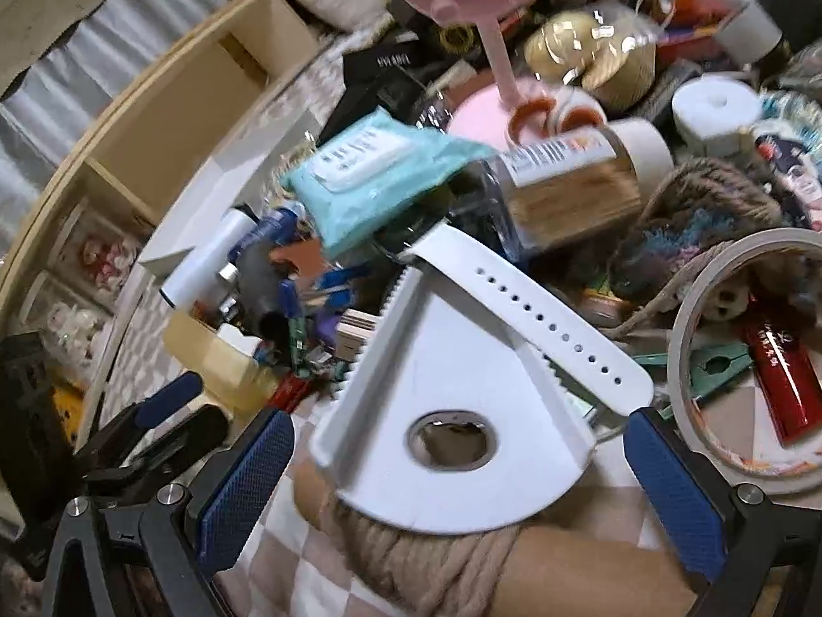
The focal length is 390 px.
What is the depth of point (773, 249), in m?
0.097
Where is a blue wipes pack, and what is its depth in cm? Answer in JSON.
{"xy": [370, 171], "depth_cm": 21.0}
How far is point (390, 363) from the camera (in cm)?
15.2
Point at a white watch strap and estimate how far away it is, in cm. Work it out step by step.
Location: (508, 291)
Opposite edges: (522, 335), (551, 295)
Apparent span = sqrt((551 - 522)^2 + (335 - 295)^2) = 49 px
Physical span ≈ 2.0 cm
Distance = focal length * physical span / apparent span = 390 * 2.0 / 49 = 15.9 cm
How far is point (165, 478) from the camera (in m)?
0.112
